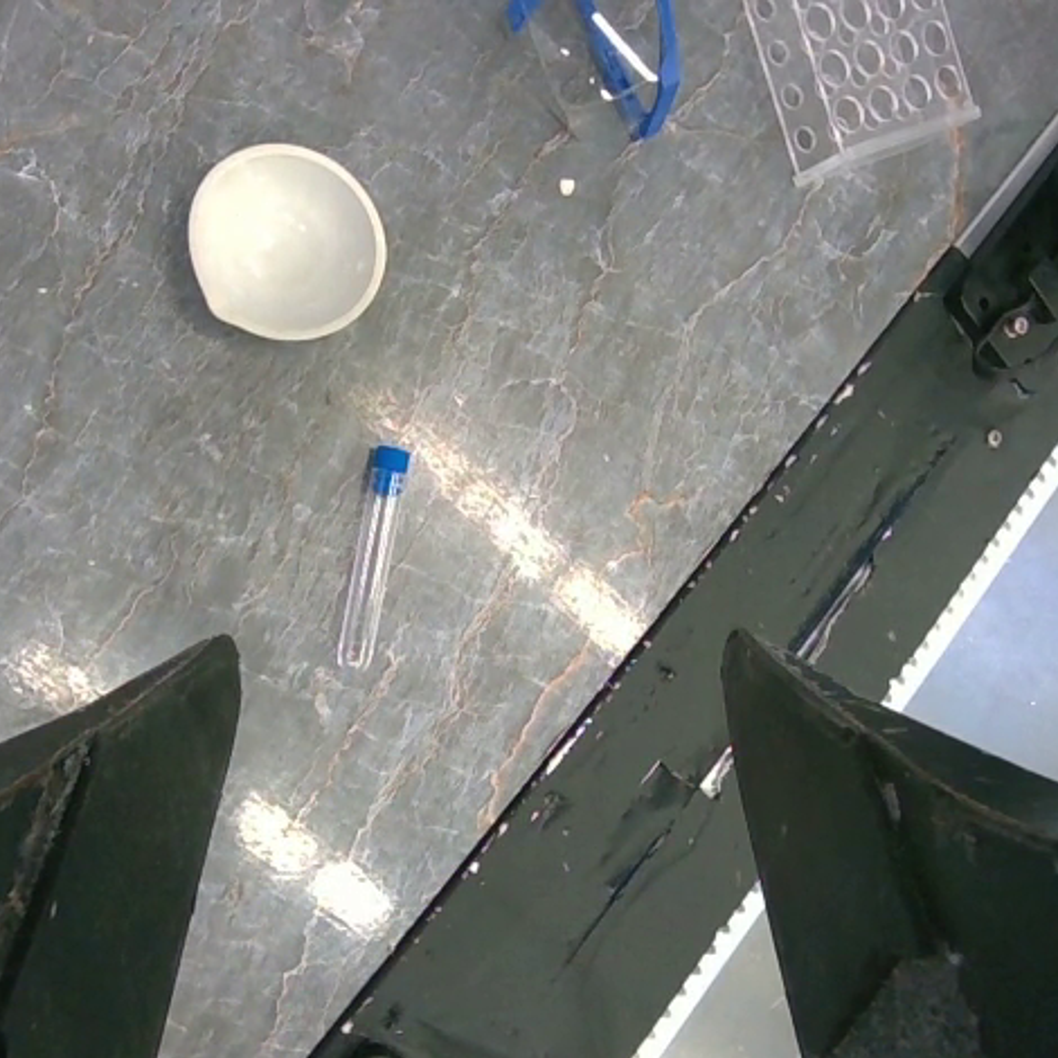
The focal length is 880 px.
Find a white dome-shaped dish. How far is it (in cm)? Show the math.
Pixel: (284, 230)
Edge pixels: (190, 241), (383, 241)
Size in the image = 383 - 190 = 193 px
Physical size ≈ 6.4 cm
Depth = focal length · physical size / size in the image = 880 · 6.4 / 193 = 29.2 cm
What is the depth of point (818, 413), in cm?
39.7
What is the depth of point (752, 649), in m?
0.13
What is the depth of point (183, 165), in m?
0.30
